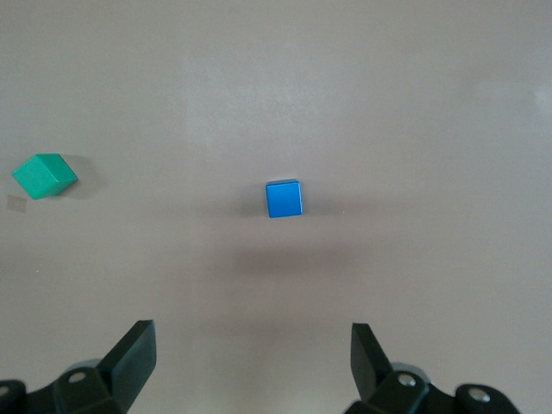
**Need to know how much deeper the spot at pixel [344, 384] is than the spot at pixel [120, 118].
1) 94 mm
2) 132 mm**
1)

**Depth of the spot at pixel [469, 88] from the viewer?
1) 750 mm
2) 1103 mm
3) 510 mm
4) 347 mm**
3)

**Estimate the camera's range to the spot at pixel [310, 266].
1) 299 mm
2) 560 mm**
2)

**What depth would a depth sensor at the camera report for the spot at pixel [507, 377]?
1) 1115 mm
2) 2054 mm
3) 329 mm
4) 606 mm**
4)

**Estimate the distance from the camera to the spot at pixel [114, 196].
1) 325 mm
2) 1428 mm
3) 872 mm
4) 532 mm**
4)

**In this photo, does the spot at pixel [76, 397] lie less than 60 mm from the point the shot was taken from?
1) No
2) Yes**
1)

